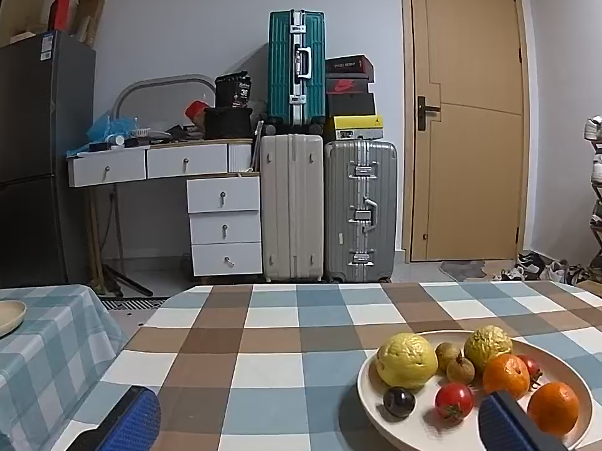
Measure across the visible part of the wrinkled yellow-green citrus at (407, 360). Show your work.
Actual size ≈ 5.2 cm
Edge pixels: (375, 360), (437, 360)
Size in pixels = 437 − 375 = 62 px
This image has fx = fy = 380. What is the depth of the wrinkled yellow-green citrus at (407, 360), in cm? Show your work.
Distance = focal length × actual size ÷ size in pixels = 380 × 5.2 ÷ 62 = 31.9 cm
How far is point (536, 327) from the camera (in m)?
0.442
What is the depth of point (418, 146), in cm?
232.5
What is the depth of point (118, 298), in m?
1.807
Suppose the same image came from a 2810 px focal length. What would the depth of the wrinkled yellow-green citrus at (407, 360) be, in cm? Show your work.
Distance = focal length × actual size ÷ size in pixels = 2810 × 5.2 ÷ 62 = 235.7 cm
